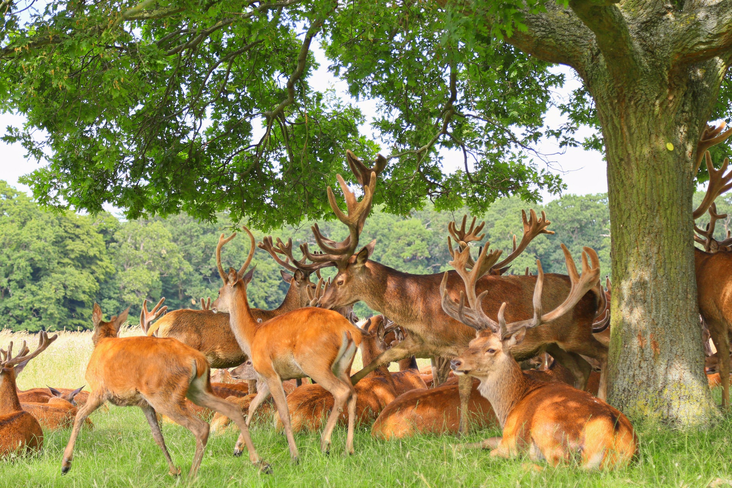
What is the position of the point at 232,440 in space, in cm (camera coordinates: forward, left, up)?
(1111, 114, -168)

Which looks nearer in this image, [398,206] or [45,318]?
[398,206]

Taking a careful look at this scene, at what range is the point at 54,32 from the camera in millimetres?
11305

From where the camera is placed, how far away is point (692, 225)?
1087 cm

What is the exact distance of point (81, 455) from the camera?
33.9 feet

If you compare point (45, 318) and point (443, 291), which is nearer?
point (443, 291)

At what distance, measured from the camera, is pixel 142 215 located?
61.1 ft

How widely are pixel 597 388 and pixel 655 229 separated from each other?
324 centimetres

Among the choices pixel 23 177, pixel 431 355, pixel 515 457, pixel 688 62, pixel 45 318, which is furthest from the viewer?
pixel 45 318

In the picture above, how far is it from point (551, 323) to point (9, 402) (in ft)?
17.3

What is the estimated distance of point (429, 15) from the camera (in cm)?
1344

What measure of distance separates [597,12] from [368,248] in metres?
3.86

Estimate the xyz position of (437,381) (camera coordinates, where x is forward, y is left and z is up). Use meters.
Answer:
(14.82, -0.82, -1.57)

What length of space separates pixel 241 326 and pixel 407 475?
123 inches

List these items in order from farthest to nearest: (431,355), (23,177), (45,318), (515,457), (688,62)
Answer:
(45,318) → (23,177) → (431,355) → (688,62) → (515,457)

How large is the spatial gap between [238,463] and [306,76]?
1406cm

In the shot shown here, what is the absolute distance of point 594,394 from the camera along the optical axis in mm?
13359

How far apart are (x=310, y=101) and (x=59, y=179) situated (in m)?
5.67

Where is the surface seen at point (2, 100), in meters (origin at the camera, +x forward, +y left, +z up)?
(11.62, 3.25, 1.28)

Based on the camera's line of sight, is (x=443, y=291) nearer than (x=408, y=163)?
Yes

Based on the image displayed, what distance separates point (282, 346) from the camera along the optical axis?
9852mm

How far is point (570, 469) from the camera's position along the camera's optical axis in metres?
7.58

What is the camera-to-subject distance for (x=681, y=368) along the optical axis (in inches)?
392
